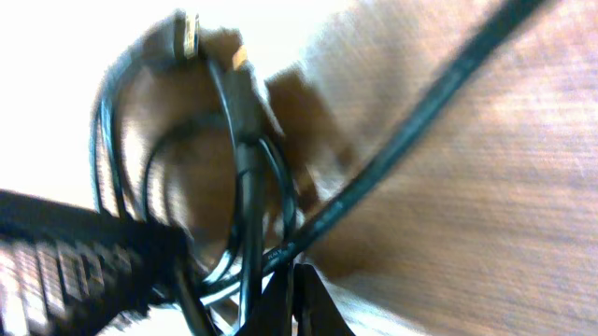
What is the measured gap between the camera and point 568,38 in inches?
2.37

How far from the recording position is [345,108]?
87 millimetres

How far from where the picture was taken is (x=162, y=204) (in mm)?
140

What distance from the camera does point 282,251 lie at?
0.095 meters

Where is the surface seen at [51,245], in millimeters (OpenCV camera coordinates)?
(-71, 23, 87)

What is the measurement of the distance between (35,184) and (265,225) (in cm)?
20.5

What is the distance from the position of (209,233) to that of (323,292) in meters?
0.068

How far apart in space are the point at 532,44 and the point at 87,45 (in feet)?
0.586

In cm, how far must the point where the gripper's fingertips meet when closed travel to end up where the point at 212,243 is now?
4.7

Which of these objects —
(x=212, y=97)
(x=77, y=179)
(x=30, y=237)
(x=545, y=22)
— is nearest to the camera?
(x=545, y=22)

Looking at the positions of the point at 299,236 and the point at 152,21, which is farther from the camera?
the point at 152,21

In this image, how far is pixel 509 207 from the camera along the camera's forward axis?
2.78 inches

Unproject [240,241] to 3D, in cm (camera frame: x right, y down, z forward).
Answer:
(-1.8, 2.5, 10.1)

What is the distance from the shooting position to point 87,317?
8.8cm

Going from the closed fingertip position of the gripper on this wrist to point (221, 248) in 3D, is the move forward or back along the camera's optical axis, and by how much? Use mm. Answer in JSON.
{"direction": "forward", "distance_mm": 29}

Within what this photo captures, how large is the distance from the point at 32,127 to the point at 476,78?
9.99 inches

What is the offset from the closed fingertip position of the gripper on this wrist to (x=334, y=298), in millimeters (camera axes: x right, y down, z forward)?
(13, 9, 6)

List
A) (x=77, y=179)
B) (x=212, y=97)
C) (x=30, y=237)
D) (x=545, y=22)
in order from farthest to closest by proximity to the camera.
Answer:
1. (x=77, y=179)
2. (x=212, y=97)
3. (x=30, y=237)
4. (x=545, y=22)

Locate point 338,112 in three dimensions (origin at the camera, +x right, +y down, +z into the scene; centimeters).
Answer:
(1.2, -1.6, 8.8)

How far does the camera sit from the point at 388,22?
7.7cm

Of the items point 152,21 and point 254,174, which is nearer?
point 254,174

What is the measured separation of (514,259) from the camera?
0.072 m

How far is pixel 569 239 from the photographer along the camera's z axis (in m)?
0.066

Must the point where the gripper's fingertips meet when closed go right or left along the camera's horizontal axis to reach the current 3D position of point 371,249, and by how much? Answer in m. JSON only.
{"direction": "right", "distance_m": 0.023}

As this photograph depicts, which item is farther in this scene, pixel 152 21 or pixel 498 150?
pixel 152 21

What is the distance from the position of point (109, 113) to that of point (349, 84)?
0.400 feet

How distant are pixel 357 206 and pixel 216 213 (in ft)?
0.194
